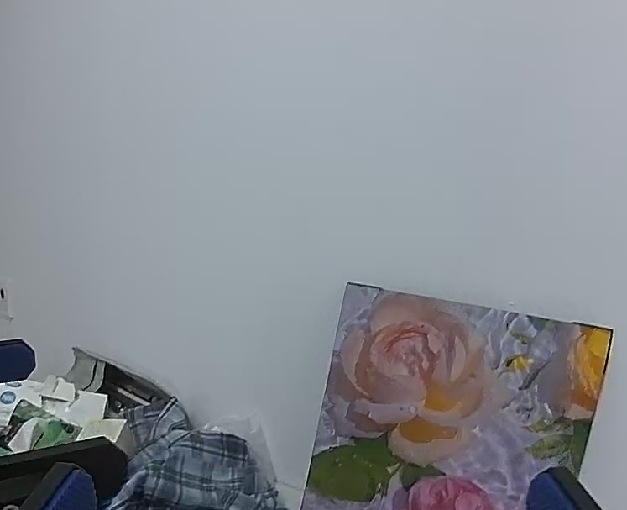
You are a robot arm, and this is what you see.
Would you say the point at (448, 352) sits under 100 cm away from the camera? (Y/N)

Y

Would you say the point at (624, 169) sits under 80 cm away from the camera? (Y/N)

Y

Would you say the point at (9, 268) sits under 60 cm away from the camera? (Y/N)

N

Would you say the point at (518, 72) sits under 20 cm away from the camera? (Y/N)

N

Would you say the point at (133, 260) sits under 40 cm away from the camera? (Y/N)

N

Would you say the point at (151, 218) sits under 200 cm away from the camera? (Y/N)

Y

